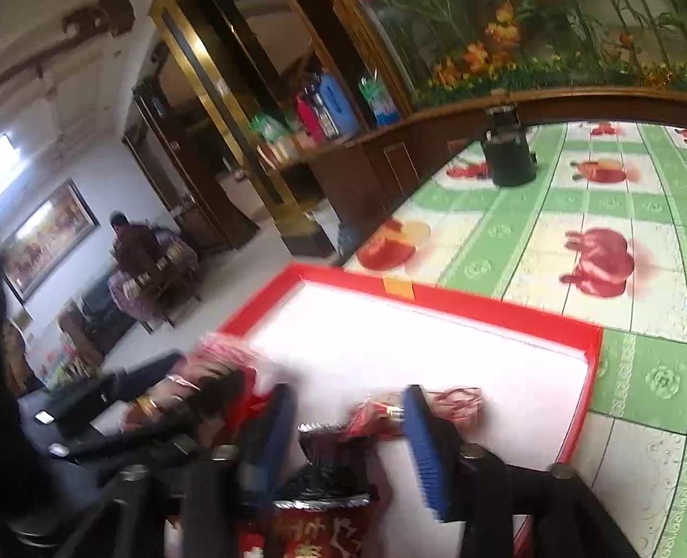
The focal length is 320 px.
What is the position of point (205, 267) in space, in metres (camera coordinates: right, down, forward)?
(-1.777, -0.171, 3.802)

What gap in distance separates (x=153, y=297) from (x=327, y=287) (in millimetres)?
3042

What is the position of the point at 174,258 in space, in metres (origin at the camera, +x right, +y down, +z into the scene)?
(-1.686, -0.242, 2.840)

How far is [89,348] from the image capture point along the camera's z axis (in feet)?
10.042

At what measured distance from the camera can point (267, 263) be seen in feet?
9.084

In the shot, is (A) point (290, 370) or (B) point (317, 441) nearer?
(B) point (317, 441)

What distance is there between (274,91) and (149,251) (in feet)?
6.116

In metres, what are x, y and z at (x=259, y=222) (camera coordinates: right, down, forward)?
(-1.140, -0.788, 4.175)

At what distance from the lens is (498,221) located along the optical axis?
276 mm

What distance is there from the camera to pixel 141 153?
3888 millimetres

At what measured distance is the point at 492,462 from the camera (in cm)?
6.7

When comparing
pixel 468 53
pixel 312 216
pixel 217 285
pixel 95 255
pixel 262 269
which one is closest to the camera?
pixel 468 53

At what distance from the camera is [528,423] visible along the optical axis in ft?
0.391

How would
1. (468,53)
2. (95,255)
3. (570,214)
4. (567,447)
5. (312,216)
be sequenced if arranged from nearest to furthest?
(567,447), (570,214), (468,53), (312,216), (95,255)

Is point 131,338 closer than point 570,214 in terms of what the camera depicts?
No

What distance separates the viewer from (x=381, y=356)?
197 mm

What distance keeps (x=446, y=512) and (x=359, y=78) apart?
163.0cm

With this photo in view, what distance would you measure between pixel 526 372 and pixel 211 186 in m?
3.900

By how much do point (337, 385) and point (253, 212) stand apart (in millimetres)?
4302

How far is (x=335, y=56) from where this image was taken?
1275mm

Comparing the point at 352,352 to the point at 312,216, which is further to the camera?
the point at 312,216

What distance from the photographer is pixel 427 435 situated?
8.3 cm

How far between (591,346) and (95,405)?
265 millimetres
